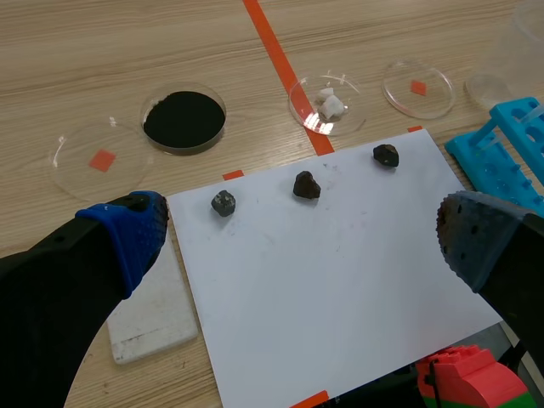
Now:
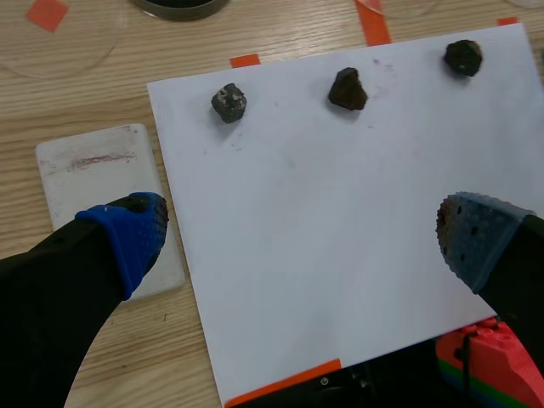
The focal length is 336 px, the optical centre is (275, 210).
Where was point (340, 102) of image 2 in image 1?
[302, 194]
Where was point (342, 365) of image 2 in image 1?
[329, 396]
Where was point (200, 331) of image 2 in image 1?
[211, 374]
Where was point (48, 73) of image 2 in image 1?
[101, 197]
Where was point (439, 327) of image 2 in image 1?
[406, 357]
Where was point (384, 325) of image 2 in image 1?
[359, 359]
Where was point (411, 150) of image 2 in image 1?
[360, 221]
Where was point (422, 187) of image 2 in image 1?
[373, 247]
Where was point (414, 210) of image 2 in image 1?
[369, 265]
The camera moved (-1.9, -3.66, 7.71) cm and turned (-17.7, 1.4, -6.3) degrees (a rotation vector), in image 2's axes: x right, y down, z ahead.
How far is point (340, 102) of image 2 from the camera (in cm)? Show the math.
Match in image 1: (302, 194)
Lens distortion: small
Without the rotation = (302, 194) rotated by (17.7, -1.4, 6.3) degrees = (303, 88)
Parallax in x = 303 − 340 = -37 px
Pixels from centre = 303 − 275 = 28 px
Depth = (focal length × move right − pixels from centre × move ahead) ÷ parallax = (336 × (-1.9) − 28 × 7.71) ÷ (-37) = (-638.4 − 215.88) ÷ (-37) = -854.28 ÷ (-37) = 23.1 cm
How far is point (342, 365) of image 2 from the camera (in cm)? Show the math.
Match in image 1: (329, 396)
Lens distortion: small
Without the rotation = (329, 396) rotated by (17.7, -1.4, 6.3) degrees = (302, 280)
Parallax in y = 280 − 365 = -85 px
Pixels from centre = 280 − 210 = 70 px
Depth = (focal length × move down − pixels from centre × move ahead) ÷ parallax = (336 × (-3.66) − 70 × 7.71) ÷ (-85) = (-1229.76 − 539.7) ÷ (-85) = -1769.46 ÷ (-85) = 20.8 cm
